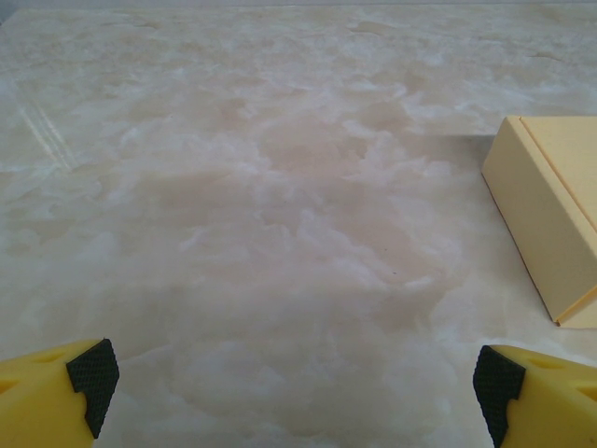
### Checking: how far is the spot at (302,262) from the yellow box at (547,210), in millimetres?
approximately 116 mm

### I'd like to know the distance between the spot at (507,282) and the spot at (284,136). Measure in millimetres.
approximately 158 mm

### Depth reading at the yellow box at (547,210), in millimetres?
approximately 166 mm

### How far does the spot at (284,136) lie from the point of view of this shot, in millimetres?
approximately 249 mm

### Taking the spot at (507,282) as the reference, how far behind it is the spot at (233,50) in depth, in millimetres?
approximately 146 mm

